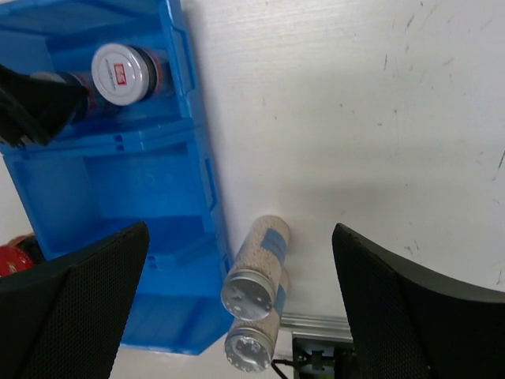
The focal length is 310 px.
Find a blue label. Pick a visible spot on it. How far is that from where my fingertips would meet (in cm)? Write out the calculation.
Where the fingertips would meet: at (239, 228), depth: about 14.9 cm
Blue label: at (274, 242), depth: about 39.0 cm
Ahead = object depth - fingertip depth = 39.0 - 14.9 = 24.1 cm
Right of the fingertips: about 3.3 cm
Down from the fingertips: about 4.5 cm
Distance = sqrt(ahead^2 + right^2 + down^2) = sqrt(24.1^2 + 3.3^2 + 4.5^2) = 24.7 cm
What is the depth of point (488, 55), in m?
0.324
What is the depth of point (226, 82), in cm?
39.8
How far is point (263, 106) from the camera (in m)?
0.398
